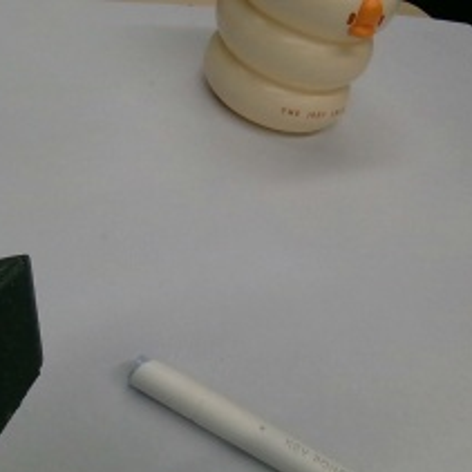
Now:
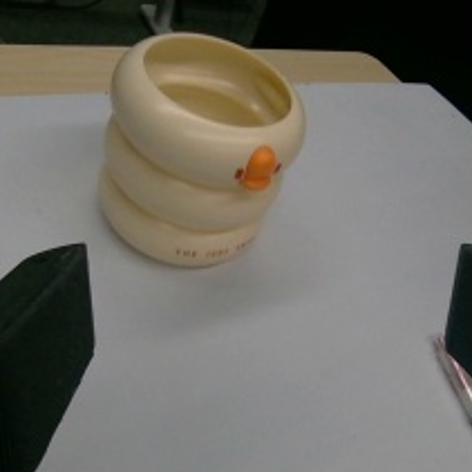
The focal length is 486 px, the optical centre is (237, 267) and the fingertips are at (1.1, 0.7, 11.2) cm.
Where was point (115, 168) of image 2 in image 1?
[225, 30]
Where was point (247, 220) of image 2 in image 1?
[344, 83]
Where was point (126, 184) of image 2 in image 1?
[236, 44]
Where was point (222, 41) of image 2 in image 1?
out of view
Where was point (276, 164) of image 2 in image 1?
[381, 15]
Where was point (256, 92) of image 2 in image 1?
out of view
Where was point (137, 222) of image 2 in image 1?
[245, 86]
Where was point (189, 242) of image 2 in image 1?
[293, 102]
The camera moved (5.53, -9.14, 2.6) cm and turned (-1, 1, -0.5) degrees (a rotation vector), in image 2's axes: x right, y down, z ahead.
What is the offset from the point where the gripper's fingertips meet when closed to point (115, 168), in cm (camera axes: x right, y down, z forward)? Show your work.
In image 1: (225, 30)
Lens distortion: small
Without the rotation = (225, 30) rotated by (1, -1, 0.5) degrees = (218, 19)
Disparity in y = 19 − 168 = -149 px
Pixels from centre = 19 − 267 = -248 px
Depth = (focal length × move down − pixels from centre × move ahead) / disparity = (486 × (-9.14) − (-248) × 2.6) / (-149) = (-4442.04 − (-644.8)) / (-149) = -3797.24 / (-149) = 25.5 cm
Right of the camera = (x − centre x) × depth / focal length = (115 − 237) × 25.5 / 486 = -6.4 cm
Down from the camera = (y − centre y) × depth / focal length = (168 − 267) × 25.5 / 486 = -5.2 cm
From the fingertips = (right, down, depth) − fingertips = (-6.4, -5.2, 25.5) − (1.1, 0.7, 11.2) = (-7.5, -5.9, 14.3) cm
If I closed now, would that point be between the fingertips? no
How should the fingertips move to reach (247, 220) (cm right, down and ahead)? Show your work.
In image 1: (344, 83)
Lens distortion: small
Without the rotation = (344, 83) rotated by (1, -1, 0.5) degrees = (337, 75)
Disparity in y = 75 − 220 = -145 px
Pixels from centre = 75 − 267 = -192 px
Depth = (focal length × move down − pixels from centre × move ahead) / disparity = (486 × (-9.14) − (-192) × 2.6) / (-145) = (-4442.04 − (-499.2)) / (-145) = -3942.84 / (-145) = 27.2 cm
Right of the camera = (x − centre x) × depth / focal length = (247 − 237) × 27.2 / 486 = 0.6 cm
Down from the camera = (y − centre y) × depth / focal length = (220 − 267) × 27.2 / 486 = -2.6 cm
From the fingertips = (right, down, depth) − fingertips = (0.6, -2.6, 27.2) − (1.1, 0.7, 11.2) = (-0.5, -3.3, 16.0) cm
If I closed now, would that point be between the fingertips? no
